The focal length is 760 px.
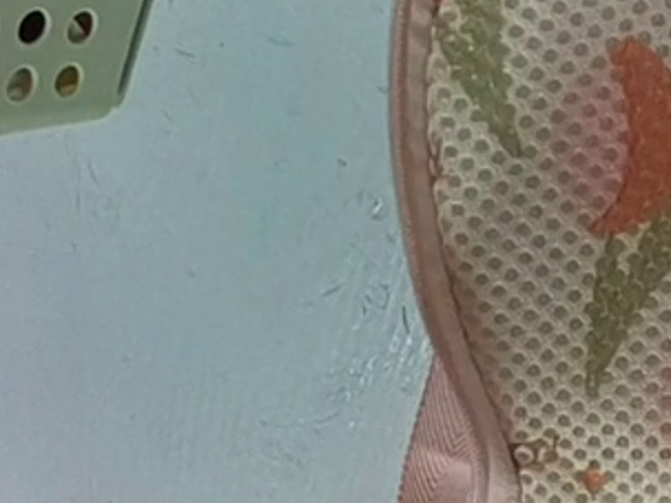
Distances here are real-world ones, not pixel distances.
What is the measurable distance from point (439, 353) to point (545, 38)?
57 mm

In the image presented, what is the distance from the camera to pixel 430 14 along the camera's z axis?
0.372ft

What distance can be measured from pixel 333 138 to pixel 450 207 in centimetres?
5.8

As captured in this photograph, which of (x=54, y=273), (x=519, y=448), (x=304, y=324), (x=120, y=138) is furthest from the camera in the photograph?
(x=54, y=273)

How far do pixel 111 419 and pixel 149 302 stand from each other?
52 mm

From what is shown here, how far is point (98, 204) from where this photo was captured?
226 millimetres

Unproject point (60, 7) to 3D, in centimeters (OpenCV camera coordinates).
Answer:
(-6.7, -5.7, 17.0)

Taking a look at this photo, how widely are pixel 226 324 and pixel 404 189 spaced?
0.093 meters

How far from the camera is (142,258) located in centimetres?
21.9

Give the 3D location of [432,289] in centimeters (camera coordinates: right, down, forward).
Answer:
(1.6, 0.6, 12.9)

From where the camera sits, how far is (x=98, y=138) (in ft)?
0.722

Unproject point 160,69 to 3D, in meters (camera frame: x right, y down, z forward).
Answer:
(-0.048, -0.049, 0.200)

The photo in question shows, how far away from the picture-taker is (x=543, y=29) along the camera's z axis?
0.109 meters

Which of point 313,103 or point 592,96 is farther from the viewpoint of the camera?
point 313,103

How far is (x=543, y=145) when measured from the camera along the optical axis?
113 mm

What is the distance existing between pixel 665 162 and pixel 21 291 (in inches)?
8.92

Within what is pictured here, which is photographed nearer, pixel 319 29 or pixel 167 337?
pixel 319 29

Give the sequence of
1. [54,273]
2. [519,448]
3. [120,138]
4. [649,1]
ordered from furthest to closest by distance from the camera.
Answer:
[54,273] > [120,138] > [519,448] > [649,1]

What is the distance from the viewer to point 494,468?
5.26 inches

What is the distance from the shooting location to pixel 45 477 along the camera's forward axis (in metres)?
0.280

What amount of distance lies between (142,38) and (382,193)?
0.279 feet

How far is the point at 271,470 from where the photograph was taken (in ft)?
0.681

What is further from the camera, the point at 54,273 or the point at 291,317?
the point at 54,273
